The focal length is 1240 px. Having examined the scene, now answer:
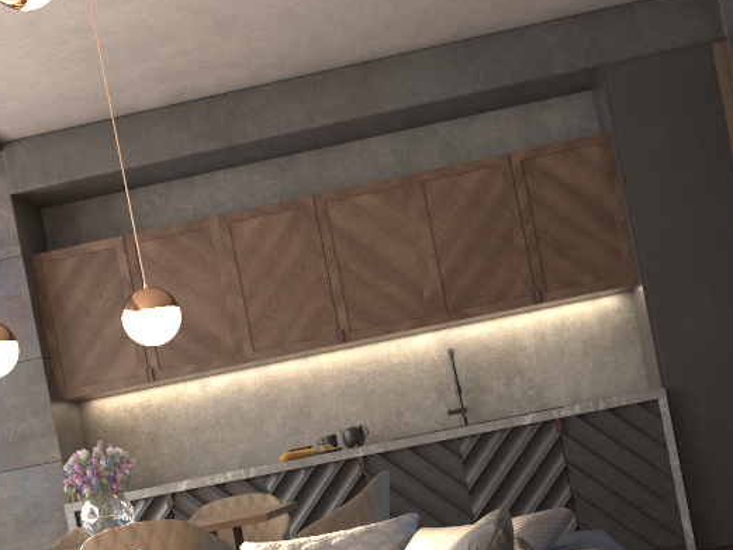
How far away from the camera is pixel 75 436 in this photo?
7.37m

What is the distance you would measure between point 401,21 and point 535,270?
1.54 m

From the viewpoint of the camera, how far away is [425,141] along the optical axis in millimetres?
7569

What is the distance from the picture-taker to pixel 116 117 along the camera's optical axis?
7251 mm

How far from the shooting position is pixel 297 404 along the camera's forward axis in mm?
7444

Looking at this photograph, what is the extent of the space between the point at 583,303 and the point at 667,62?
1.41m

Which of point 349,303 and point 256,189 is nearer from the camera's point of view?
point 349,303

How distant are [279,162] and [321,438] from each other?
1.69 m

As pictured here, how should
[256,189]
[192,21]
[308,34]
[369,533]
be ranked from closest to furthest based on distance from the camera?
[369,533] < [192,21] < [308,34] < [256,189]

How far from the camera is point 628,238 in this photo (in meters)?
7.04

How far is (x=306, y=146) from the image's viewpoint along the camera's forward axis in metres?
7.52

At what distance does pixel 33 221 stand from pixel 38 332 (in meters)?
0.75

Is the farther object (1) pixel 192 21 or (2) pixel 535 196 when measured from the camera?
(2) pixel 535 196

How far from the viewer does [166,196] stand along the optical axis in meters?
7.67

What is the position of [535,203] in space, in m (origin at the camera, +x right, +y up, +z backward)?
(0.95, 0.39, -7.12)

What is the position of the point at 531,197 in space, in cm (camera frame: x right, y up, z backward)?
(93, 43, -712)

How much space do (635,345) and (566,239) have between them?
0.79 meters

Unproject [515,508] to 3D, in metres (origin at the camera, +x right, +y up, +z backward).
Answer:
(0.82, -1.27, -6.70)

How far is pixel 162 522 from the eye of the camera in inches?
164

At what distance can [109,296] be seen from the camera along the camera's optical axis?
7.28m

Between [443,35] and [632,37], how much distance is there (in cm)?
103

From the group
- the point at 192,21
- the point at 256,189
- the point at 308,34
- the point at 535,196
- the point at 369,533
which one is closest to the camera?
the point at 369,533

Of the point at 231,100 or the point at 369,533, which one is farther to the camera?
the point at 231,100
